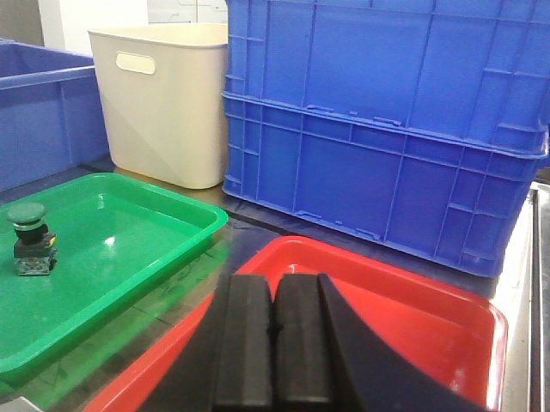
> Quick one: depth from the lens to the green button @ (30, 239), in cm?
~45.9 centimeters
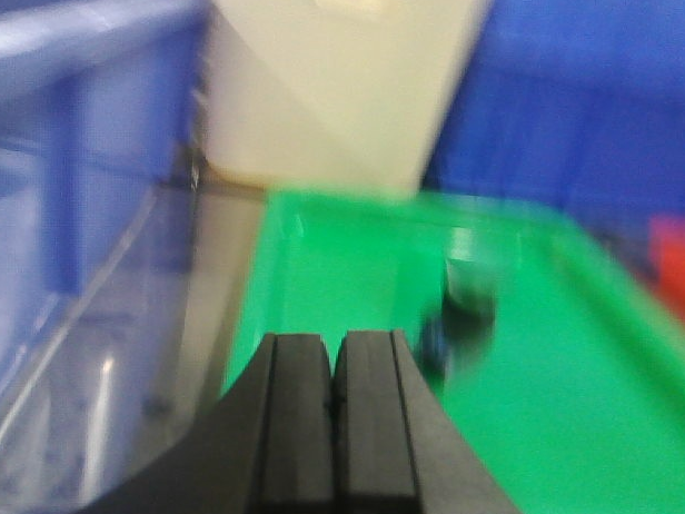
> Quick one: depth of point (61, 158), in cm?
~26.6 centimeters
